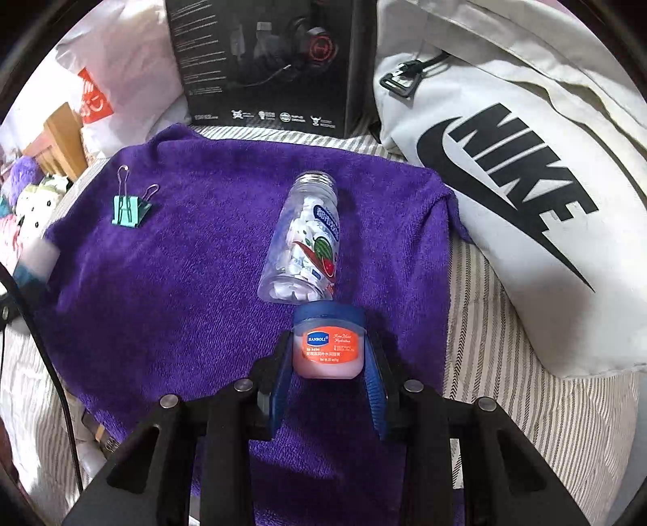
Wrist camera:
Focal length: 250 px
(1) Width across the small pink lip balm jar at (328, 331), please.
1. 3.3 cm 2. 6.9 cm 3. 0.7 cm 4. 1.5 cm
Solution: 1.
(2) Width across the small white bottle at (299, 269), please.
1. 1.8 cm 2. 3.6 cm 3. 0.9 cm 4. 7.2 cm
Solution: 2.
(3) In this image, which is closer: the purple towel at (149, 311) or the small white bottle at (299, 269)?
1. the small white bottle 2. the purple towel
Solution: 1.
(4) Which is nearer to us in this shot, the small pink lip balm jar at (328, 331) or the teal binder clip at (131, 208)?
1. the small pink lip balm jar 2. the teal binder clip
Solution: 1.
